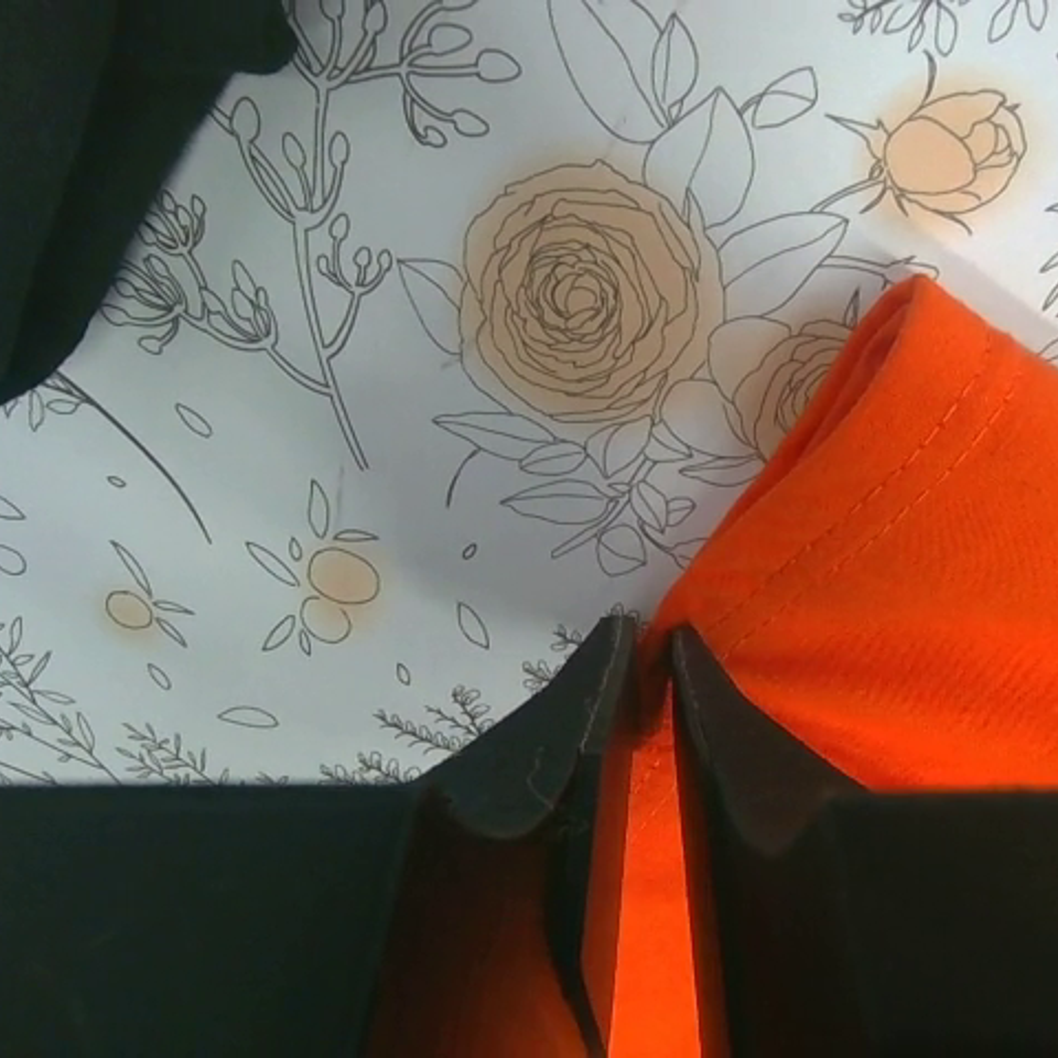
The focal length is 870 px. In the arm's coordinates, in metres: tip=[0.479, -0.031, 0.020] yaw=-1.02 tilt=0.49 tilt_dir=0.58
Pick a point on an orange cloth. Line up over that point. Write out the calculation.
Orange cloth: at (977, 583)
Going straight down, the gripper lands at: (647, 641)
Error right in the picture ≈ 0.052 m
Error up in the picture ≈ 0.015 m
Picture right, in the arm's axes = (cos(yaw), sin(yaw)) = (cos(-1.02), sin(-1.02)) = (0.523, -0.852)
Picture up, in the arm's axes = (-sin(yaw), cos(yaw)) = (0.852, 0.523)
Move = error right × picture right + error up × picture up = 0.052 × (0.523, -0.852) + 0.015 × (0.852, 0.523) = (0.040, -0.036) m
Target = tip + move = (0.479, -0.031) + (0.040, -0.036) = (0.519, -0.067) m
Distance to move = √(0.040² + (-0.036)²) = 0.054 m
Lined up already (within 0.02 m)? 0.054 ≥ 0.02, so no
